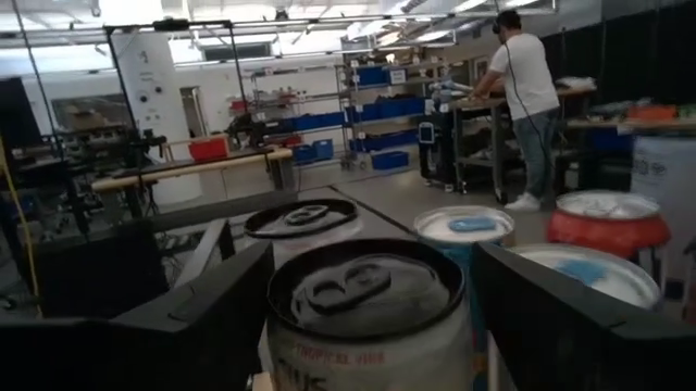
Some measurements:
1. how far is the hand from the dark-topped can @ 305,221 at the finger tips
Answer in meters.
0.059 m
2. Ignoring left-right and up-down, how far ahead of the fingers along the gripper's pointing direction is the blue-tabbed can @ 464,226? Answer in meters.
0.082 m
3. gripper has to go right for the blue-tabbed can @ 464,226?
Yes
